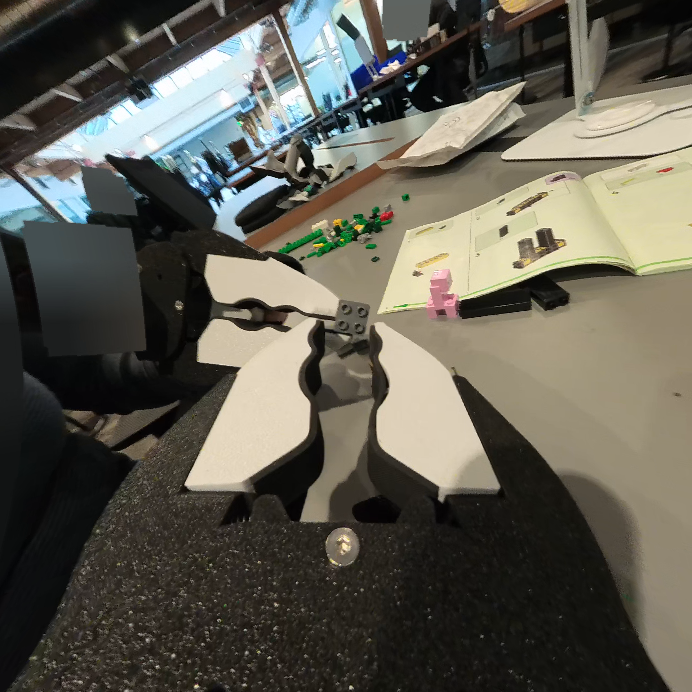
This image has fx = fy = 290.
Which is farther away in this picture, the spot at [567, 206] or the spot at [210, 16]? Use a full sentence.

Of the spot at [567, 206] and the spot at [210, 16], the one with the larger depth is the spot at [210, 16].

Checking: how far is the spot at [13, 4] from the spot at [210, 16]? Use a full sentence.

The straight-line distance between the spot at [13, 4] and the spot at [210, 16] is 293.2 centimetres.

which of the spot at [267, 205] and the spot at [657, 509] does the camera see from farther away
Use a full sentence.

Of the spot at [267, 205] and the spot at [657, 509], the one with the larger depth is the spot at [267, 205].

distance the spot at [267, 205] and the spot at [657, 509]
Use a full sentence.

The direct distance between the spot at [267, 205] and the spot at [657, 509] works out to 74.2 centimetres.

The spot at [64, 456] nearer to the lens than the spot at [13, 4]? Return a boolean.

True

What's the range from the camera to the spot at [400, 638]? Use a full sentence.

Along the camera's viewing axis, the spot at [400, 638] is 4.0 centimetres out.

